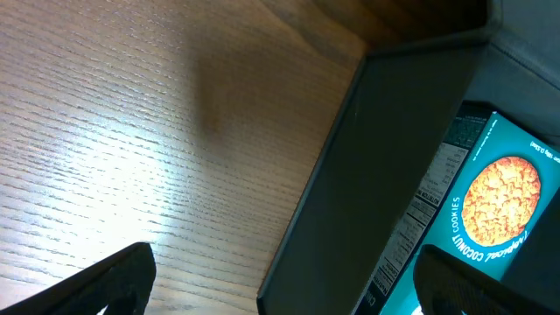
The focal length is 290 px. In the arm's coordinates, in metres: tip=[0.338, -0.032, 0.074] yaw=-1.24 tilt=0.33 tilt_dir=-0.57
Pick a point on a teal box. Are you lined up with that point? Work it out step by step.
Teal box: at (504, 141)
Going straight down, the gripper lands at: (244, 177)
Error right in the image ≈ 0.141 m
Error up in the image ≈ 0.028 m
Image right, in the arm's axes = (cos(yaw), sin(yaw)) = (cos(-1.24), sin(-1.24)) = (0.325, -0.946)
Image up, in the arm's axes = (-sin(yaw), cos(yaw)) = (0.946, 0.325)
Move = error right * image right + error up * image up = 0.141 * (0.325, -0.946) + 0.028 * (0.946, 0.325) = (0.072, -0.124) m
Target = tip + move = (0.338, -0.032) + (0.072, -0.124) = (0.410, -0.156) m
Distance to move = sqrt(0.072^2 + (-0.124)^2) = 0.143 m
Lined up (within 0.02 m)? 0.143 >= 0.02, so no
